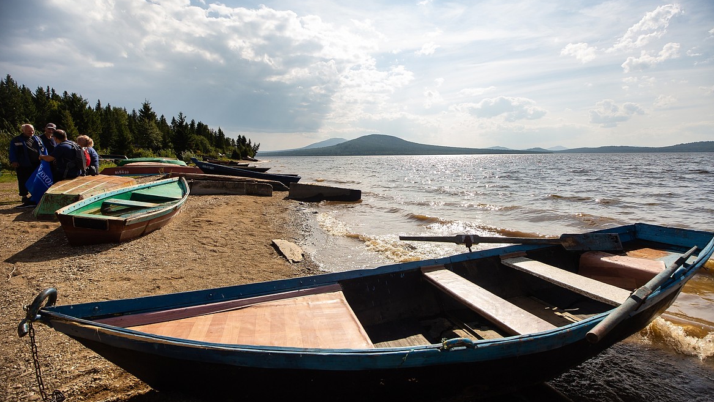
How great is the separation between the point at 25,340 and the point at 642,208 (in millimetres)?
21621

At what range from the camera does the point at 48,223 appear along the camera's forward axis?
334 inches

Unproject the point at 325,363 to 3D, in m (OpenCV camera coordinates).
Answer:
(-0.24, 1.22, 2.55)

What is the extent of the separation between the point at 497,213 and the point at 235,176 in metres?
15.2

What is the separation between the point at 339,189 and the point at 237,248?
11.0 metres

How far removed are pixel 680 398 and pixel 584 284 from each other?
4.84ft

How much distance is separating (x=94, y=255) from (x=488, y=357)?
7.48 m

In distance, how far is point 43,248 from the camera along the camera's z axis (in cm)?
689

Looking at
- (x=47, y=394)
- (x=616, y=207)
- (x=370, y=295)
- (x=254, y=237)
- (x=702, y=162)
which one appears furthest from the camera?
(x=702, y=162)

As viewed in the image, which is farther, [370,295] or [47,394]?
[370,295]

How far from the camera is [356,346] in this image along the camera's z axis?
2.94 metres

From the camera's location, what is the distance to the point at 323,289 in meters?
4.01

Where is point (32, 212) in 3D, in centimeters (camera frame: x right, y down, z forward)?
(-871, 31, 917)

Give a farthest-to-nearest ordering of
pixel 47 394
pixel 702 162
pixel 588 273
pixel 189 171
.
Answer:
pixel 702 162, pixel 189 171, pixel 588 273, pixel 47 394

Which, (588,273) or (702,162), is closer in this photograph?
(588,273)

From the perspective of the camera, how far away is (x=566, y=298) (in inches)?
202

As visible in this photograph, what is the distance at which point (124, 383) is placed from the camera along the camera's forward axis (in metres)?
3.43

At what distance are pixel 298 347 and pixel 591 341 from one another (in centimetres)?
253

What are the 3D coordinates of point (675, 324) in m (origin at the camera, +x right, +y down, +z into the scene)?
(5.17, 2.01, 5.44)

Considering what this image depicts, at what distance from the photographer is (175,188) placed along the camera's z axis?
11522 millimetres

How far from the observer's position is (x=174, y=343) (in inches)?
98.3

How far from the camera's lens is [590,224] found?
1344 cm

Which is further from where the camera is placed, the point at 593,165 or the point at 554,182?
the point at 593,165
